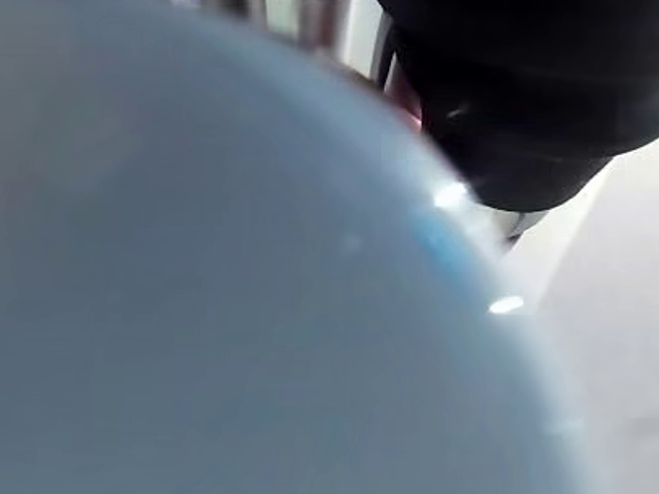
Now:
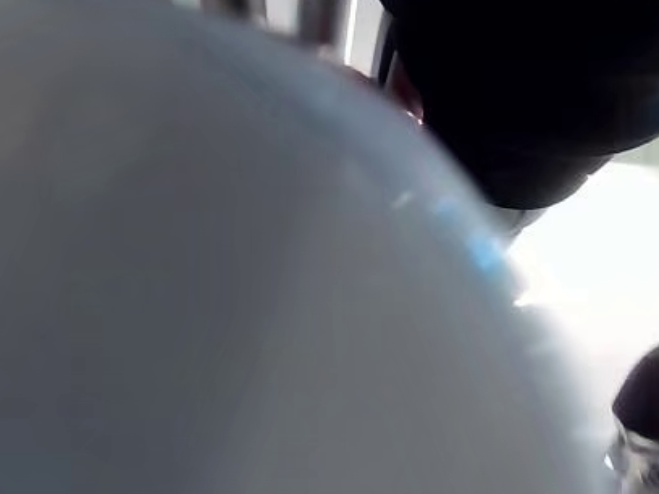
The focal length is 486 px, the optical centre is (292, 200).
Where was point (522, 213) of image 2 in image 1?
on the gripper
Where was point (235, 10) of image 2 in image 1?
on the gripper
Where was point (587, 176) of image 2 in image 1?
on the gripper
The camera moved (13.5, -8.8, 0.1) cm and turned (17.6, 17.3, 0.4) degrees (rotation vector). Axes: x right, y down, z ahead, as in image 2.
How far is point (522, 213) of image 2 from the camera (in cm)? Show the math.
Same point in image 1: it moves with the camera, so can't triangulate
Estimated depth ≈ 7.3 cm
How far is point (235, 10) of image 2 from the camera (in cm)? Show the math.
Same point in image 1: it moves with the camera, so can't triangulate
Estimated depth ≈ 9.7 cm
